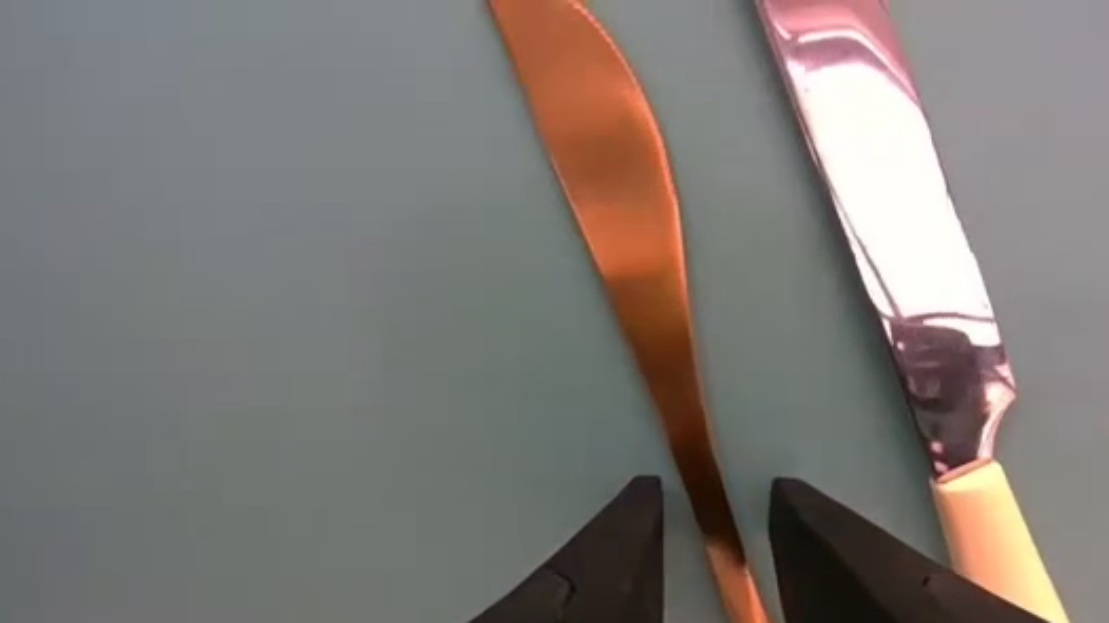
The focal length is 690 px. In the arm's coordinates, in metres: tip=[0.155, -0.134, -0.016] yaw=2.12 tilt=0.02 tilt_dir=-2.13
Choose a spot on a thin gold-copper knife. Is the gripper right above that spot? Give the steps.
Thin gold-copper knife: at (649, 275)
Where the gripper would land: (721, 501)
Offset right in the image ≈ -0.011 m
Offset up in the image ≈ 0.036 m
Image right, in the arm's axes = (cos(yaw), sin(yaw)) = (cos(2.12), sin(2.12)) = (-0.522, 0.853)
Image up, in the arm's axes = (-sin(yaw), cos(yaw)) = (-0.853, -0.522)
Move = offset right × image right + offset up × image up = -0.011 × (-0.522, 0.853) + 0.036 × (-0.853, -0.522) = (-0.025, -0.028) m
New position = tip + move = (0.155, -0.134) + (-0.025, -0.028) = (0.130, -0.162) m
Distance to move = √((-0.025)² + (-0.028)²) = 0.038 m
Lined up (within 0.02 m)? 0.038 ≥ 0.02, so no
